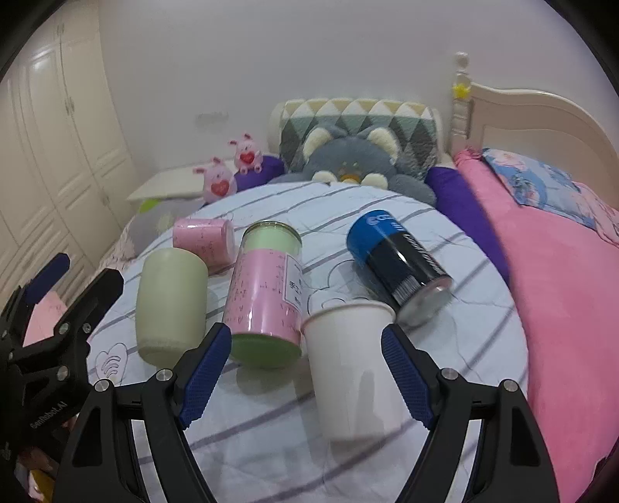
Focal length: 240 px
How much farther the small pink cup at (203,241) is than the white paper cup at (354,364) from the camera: 12.4 centimeters.
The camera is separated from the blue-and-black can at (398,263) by 19.1 centimeters.
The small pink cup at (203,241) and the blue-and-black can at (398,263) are 20.7 centimeters apart.
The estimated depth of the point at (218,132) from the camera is 117.4 centimeters.
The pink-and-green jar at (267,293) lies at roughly 17.8 centimeters from the camera.
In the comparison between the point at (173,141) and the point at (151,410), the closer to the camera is the point at (151,410).
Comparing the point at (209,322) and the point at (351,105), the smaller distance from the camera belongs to the point at (209,322).
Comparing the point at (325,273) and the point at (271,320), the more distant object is the point at (325,273).
